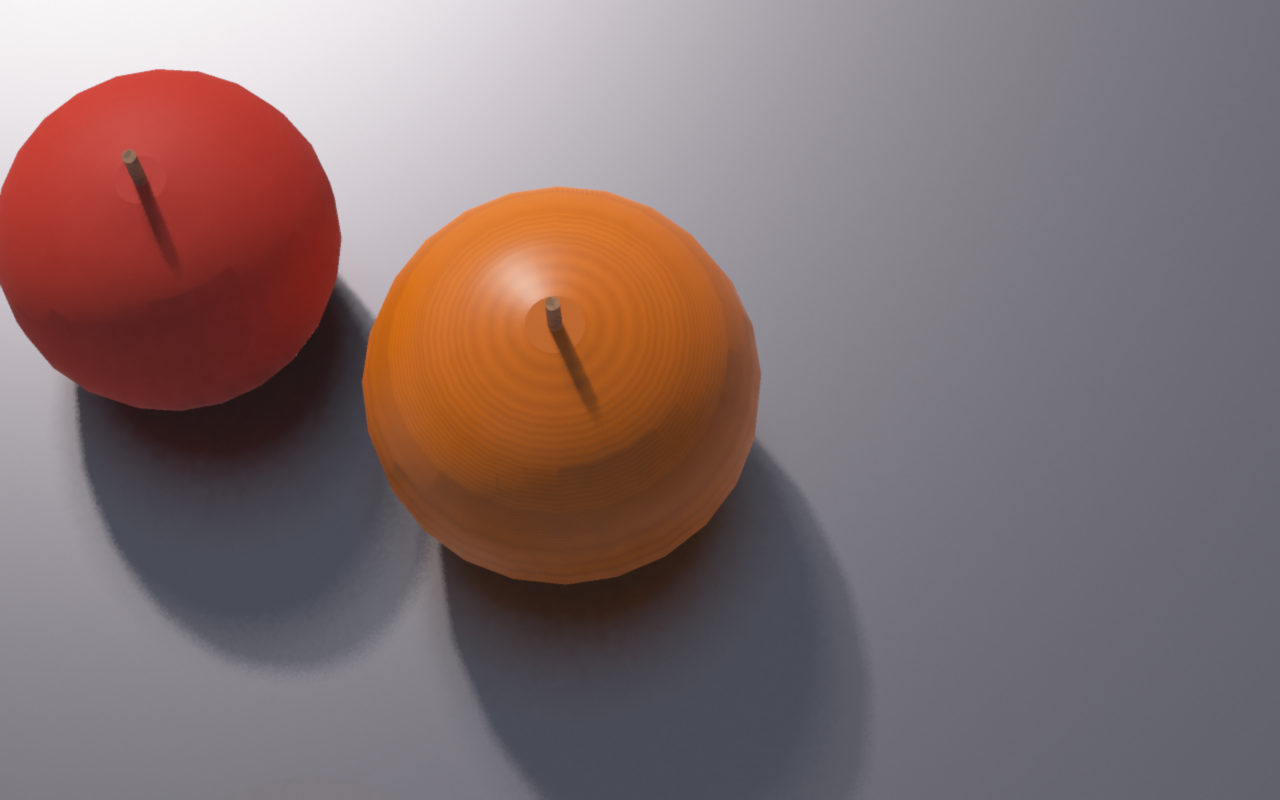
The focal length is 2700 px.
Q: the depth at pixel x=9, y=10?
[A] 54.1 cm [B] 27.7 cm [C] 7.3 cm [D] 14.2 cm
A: A
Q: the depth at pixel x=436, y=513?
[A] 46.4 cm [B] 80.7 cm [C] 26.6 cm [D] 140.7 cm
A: A
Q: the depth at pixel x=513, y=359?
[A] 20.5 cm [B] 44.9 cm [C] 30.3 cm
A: B
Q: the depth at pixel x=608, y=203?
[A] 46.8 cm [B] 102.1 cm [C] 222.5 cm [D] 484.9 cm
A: A
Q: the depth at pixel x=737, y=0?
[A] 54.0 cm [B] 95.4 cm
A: A
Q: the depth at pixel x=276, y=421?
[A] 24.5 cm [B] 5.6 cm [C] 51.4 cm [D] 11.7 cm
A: C
